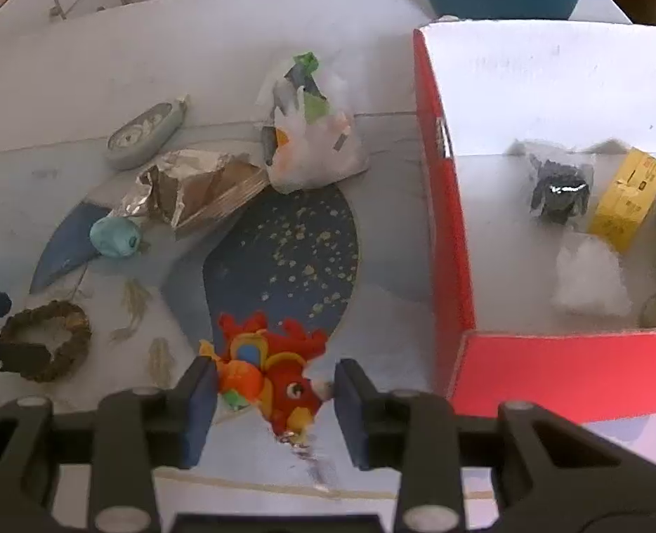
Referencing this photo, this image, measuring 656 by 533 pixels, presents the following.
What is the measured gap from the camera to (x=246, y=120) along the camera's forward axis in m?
0.437

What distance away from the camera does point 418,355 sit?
0.290m

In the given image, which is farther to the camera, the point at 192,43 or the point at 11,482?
the point at 192,43

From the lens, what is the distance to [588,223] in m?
0.308

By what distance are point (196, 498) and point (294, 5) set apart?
0.532m

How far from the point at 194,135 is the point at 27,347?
0.243m

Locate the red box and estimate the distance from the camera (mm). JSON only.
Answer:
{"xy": [642, 366], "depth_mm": 186}

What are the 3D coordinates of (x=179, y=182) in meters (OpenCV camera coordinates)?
(-0.095, -0.054, 0.325)

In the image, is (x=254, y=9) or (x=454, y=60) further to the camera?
(x=254, y=9)

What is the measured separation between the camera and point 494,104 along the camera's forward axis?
0.335 meters

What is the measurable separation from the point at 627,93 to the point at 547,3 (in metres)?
0.138

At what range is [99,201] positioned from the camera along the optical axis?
0.404 metres

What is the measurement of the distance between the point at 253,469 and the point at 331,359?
7.6cm

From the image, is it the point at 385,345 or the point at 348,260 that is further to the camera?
the point at 348,260

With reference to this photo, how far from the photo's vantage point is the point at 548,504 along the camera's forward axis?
0.192 feet

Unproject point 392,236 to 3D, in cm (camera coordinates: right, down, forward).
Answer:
(4.2, -2.0, 34.2)

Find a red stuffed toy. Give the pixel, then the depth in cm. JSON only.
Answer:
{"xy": [273, 366], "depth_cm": 14.5}

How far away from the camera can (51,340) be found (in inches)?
12.74

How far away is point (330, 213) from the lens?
0.362m
